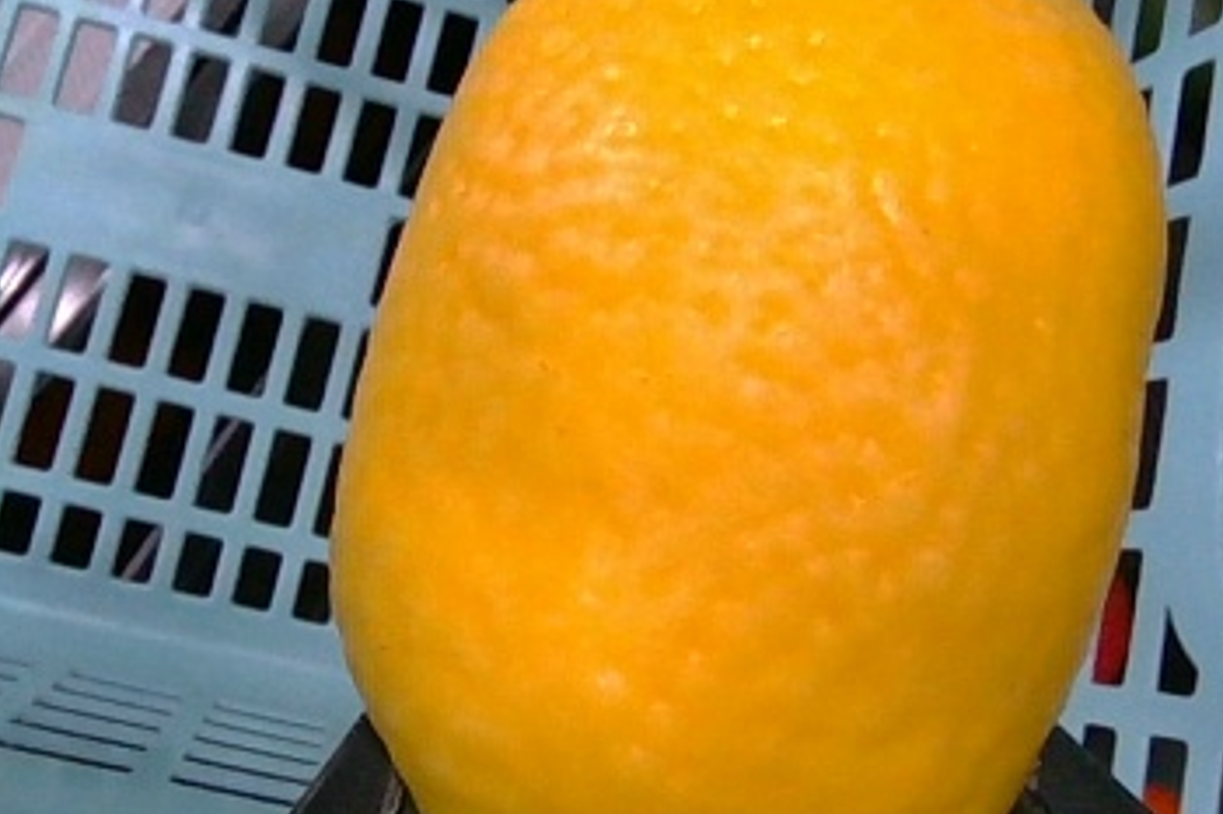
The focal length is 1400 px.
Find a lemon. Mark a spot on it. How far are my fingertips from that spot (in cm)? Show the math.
Where the fingertips would meet: pixel (686, 731), depth ≈ 10.0 cm
Lemon: pixel (753, 407), depth ≈ 7.1 cm
Ahead = object depth - fingertip depth = 7.1 - 10.0 = -2.9 cm
Right of the fingertips ≈ 0.1 cm
Down from the fingertips ≈ -2.3 cm
Total distance = √(ahead² + right² + down²) = √((-2.9)² + 0.1² + (-2.3)²) = 3.7 cm
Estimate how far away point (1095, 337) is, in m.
0.077
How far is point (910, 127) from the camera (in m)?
0.073
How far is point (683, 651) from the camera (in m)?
0.072
